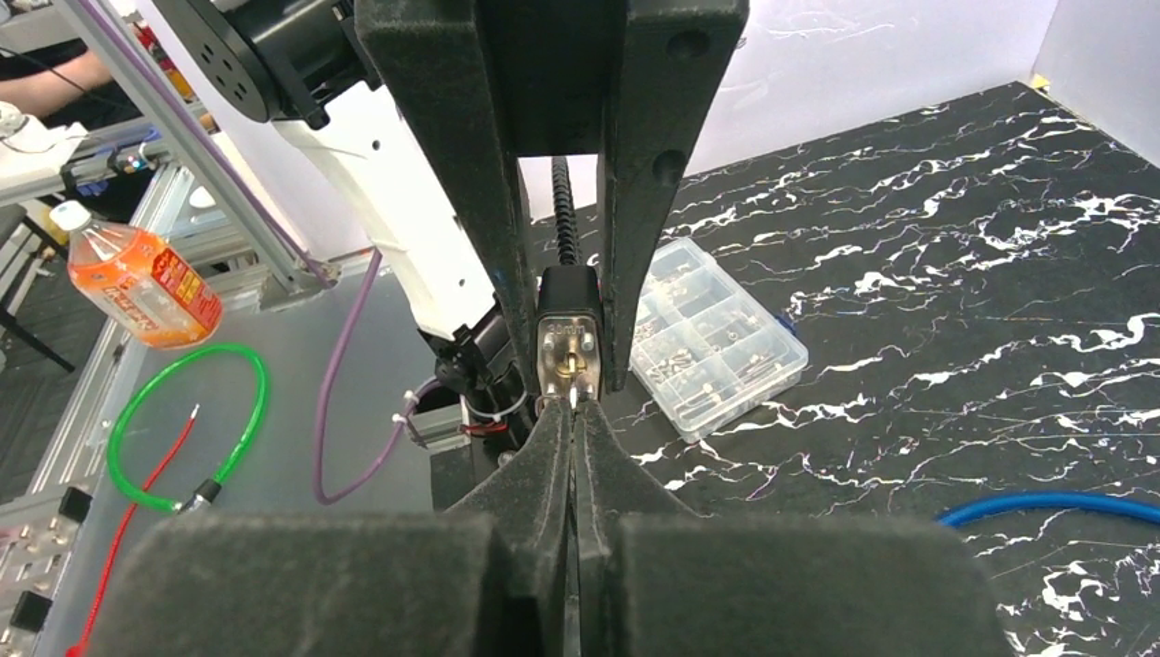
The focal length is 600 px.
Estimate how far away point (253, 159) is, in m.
0.696
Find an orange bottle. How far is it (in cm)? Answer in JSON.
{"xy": [130, 274], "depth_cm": 65.5}
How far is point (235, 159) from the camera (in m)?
0.685
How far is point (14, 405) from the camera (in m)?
1.911
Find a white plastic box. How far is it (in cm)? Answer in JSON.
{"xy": [718, 356], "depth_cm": 54.5}
